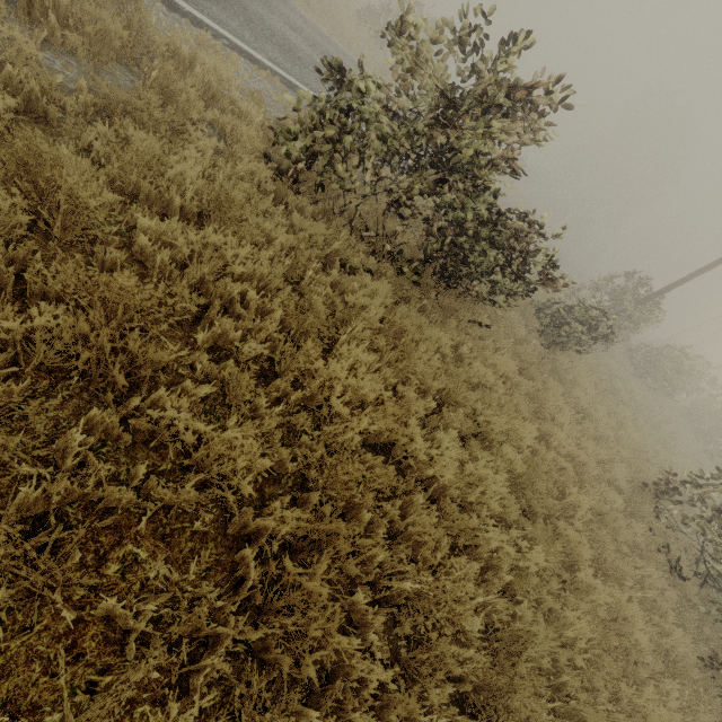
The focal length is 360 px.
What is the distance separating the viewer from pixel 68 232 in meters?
3.01

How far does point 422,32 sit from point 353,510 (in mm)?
30099

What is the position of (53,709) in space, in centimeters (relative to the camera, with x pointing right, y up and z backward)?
(-152, -173, -179)

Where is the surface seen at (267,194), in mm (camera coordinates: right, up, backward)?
(-1371, 2451, -5316)

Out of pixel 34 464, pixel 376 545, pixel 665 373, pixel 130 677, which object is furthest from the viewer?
pixel 665 373

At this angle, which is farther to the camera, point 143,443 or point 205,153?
point 205,153

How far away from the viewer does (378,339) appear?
5.09 meters

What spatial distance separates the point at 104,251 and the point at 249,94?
200 inches

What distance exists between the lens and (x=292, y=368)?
356 centimetres

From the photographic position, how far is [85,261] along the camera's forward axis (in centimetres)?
311

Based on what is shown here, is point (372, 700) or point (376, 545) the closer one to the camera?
point (372, 700)

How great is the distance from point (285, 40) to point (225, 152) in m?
6.76

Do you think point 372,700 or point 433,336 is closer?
point 372,700

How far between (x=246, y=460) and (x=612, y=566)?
6243 millimetres

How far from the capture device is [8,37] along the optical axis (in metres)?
3.63

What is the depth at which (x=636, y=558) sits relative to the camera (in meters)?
6.83

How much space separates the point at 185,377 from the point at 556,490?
604cm

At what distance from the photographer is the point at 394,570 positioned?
126 inches

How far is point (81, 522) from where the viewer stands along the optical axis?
87.3 inches

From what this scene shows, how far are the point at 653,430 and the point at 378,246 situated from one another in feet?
53.0

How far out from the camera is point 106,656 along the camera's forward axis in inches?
78.7

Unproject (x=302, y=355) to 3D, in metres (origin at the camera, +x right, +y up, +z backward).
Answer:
(-0.56, 0.05, -3.48)

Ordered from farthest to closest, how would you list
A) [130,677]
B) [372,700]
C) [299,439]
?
[299,439], [372,700], [130,677]
